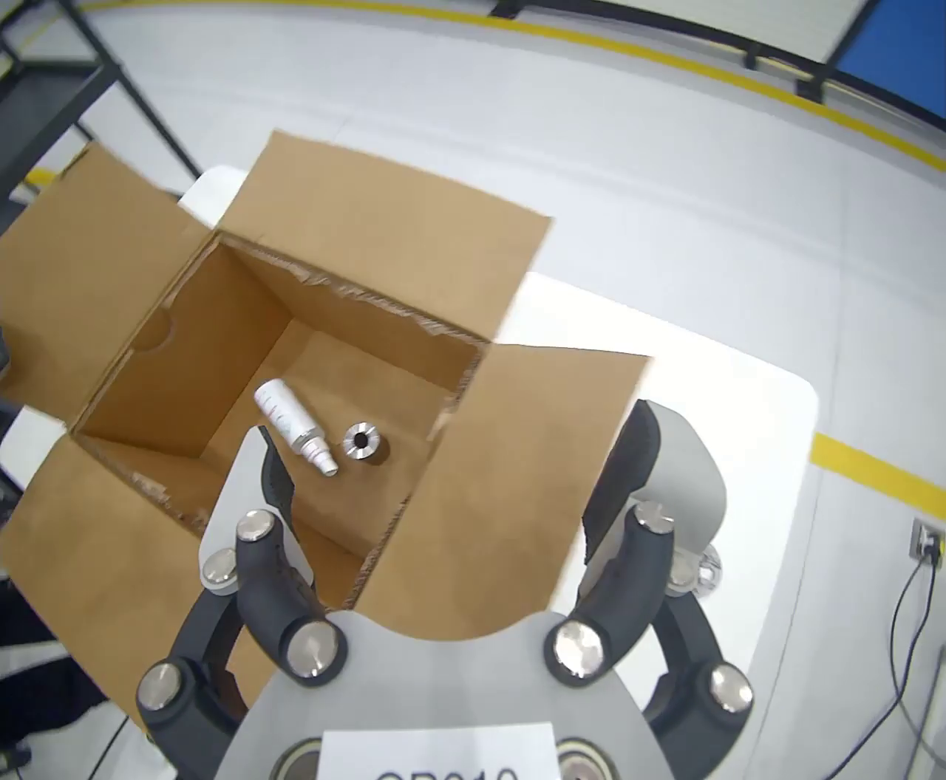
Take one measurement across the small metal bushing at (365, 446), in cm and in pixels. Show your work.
Physical size ≈ 3.8 cm
Edge pixels: (360, 461), (373, 424)
Size in the image = √((373 - 360)² + (461 - 424)²) = 39 px
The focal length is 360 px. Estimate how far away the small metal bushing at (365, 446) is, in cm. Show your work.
Depth = focal length · physical size / size in the image = 360 · 3.8 / 39 = 35.1 cm
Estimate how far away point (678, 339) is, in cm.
44.1
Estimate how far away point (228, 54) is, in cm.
175.7
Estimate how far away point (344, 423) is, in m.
0.423
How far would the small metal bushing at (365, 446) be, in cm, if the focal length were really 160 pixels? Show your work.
Depth = focal length · physical size / size in the image = 160 · 3.8 / 39 = 15.6 cm
